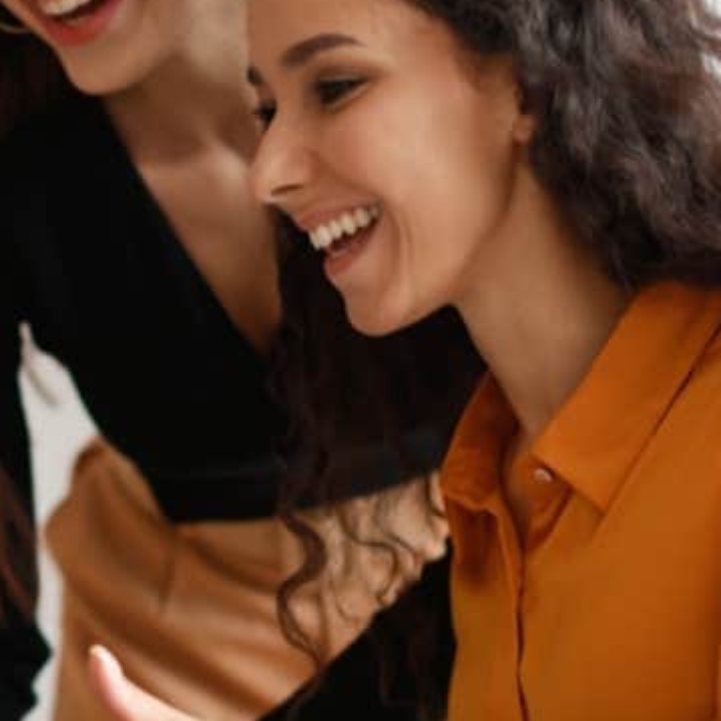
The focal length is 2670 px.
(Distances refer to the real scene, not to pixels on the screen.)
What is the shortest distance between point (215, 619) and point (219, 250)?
0.28 meters

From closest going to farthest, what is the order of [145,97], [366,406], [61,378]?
[366,406] < [145,97] < [61,378]

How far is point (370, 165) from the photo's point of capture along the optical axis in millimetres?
1385

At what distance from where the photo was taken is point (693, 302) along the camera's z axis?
1345 mm

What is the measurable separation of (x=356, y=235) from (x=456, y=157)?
0.25ft

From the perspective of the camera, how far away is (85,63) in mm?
1820

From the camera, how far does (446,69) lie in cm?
140

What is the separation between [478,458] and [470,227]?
13 cm

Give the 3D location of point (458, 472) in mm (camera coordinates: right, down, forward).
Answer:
(52, 60, 1437)

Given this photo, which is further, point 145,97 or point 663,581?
point 145,97

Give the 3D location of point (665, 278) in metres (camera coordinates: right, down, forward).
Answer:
(0.15, -0.04, 1.35)

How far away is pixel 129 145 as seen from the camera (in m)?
2.01

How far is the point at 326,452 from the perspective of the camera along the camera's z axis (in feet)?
5.52

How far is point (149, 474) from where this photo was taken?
79.6 inches

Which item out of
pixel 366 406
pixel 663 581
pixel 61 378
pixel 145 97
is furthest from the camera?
pixel 61 378

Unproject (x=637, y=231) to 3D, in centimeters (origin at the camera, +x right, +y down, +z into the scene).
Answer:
(14, -6, 136)

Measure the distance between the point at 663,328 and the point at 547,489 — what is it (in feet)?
0.33

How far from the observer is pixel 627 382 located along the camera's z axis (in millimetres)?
1326

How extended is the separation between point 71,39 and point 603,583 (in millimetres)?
702

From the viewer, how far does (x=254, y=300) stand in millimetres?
1984

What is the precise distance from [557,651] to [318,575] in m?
0.47

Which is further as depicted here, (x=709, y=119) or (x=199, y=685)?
(x=199, y=685)

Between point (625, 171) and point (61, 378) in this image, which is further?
point (61, 378)
